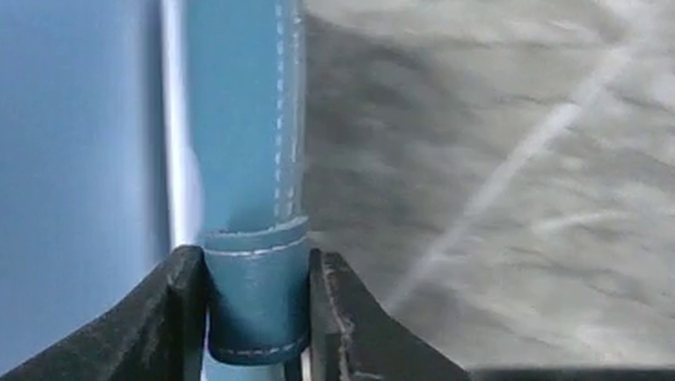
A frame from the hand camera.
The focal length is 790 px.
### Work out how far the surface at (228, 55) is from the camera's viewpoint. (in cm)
It's about 13.2 centimetres away.

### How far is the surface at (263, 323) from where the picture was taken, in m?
The surface at (263, 323) sits about 0.130 metres away.

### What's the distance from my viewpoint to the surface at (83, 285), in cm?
I'd say 15.5 centimetres.

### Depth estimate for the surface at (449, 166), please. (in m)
Depth: 0.175 metres.

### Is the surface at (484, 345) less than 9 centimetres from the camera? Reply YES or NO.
NO

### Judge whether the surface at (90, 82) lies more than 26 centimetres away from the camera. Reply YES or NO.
NO

